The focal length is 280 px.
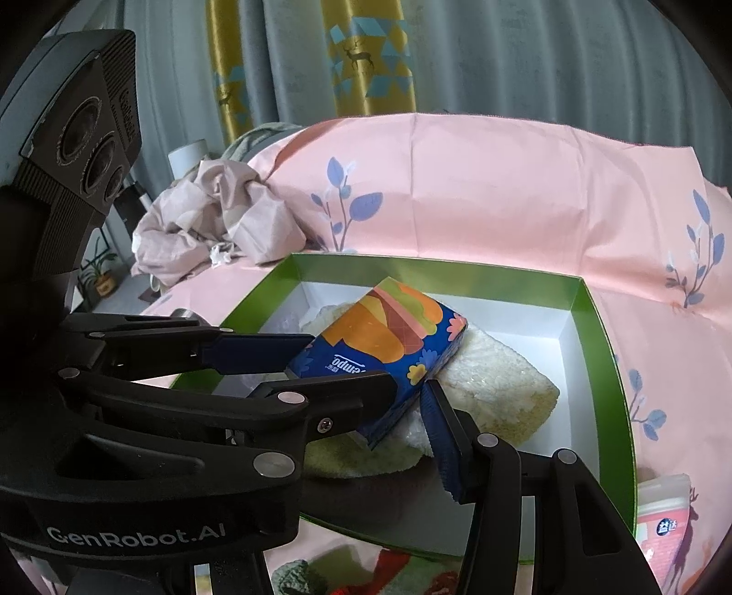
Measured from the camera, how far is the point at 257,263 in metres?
0.375

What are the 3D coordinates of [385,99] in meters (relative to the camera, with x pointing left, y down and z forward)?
(-0.063, -0.597, 0.619)

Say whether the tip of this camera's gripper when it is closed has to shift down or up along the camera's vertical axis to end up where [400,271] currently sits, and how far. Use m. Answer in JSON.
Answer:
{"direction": "up", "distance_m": 0.072}

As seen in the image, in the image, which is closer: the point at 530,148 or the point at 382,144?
the point at 530,148

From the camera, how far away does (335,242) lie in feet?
1.462

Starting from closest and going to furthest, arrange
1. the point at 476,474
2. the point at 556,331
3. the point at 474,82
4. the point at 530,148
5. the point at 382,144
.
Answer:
the point at 476,474
the point at 556,331
the point at 530,148
the point at 382,144
the point at 474,82

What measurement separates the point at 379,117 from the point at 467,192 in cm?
18.9

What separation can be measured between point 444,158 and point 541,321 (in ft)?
0.793

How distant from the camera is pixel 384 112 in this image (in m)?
0.645

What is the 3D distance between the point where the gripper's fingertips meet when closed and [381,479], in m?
0.067

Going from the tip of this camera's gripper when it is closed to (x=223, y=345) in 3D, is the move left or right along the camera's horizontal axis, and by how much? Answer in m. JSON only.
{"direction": "left", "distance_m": 0.059}

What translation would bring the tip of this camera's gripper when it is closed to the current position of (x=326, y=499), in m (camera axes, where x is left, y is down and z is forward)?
(0.023, 0.071, 0.009)

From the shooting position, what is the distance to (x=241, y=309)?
0.208 meters

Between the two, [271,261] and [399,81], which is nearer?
[271,261]

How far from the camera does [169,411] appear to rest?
47 millimetres

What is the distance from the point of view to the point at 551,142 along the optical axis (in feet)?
0.859

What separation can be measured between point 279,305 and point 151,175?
1.494m

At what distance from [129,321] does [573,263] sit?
0.452 metres

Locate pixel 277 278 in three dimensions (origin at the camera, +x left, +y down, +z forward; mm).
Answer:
(77, -32, 245)

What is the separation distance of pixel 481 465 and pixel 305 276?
0.780ft

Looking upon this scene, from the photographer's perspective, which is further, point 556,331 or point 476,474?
point 556,331

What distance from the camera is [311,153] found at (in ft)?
1.287

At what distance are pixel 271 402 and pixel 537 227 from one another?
0.368 meters

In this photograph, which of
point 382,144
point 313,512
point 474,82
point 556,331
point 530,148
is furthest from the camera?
point 474,82

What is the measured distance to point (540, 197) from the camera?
0.284 m

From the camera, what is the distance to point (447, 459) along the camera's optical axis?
0.075m

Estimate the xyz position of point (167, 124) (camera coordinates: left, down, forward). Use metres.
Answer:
(0.882, -0.852, 0.825)
